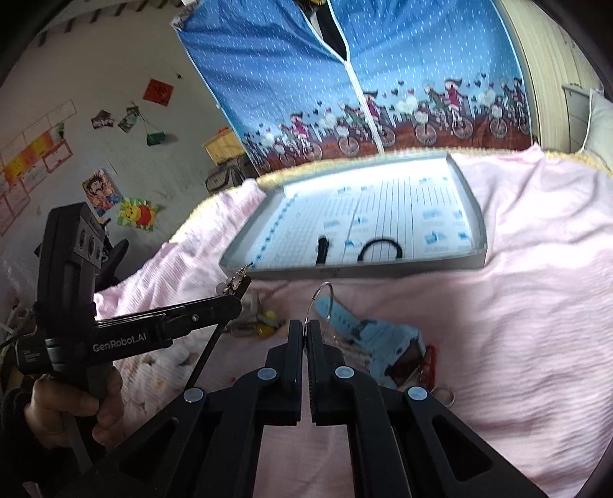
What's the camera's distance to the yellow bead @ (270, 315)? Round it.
About 25 cm
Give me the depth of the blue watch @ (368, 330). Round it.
About 16 cm
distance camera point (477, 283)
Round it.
About 18 cm
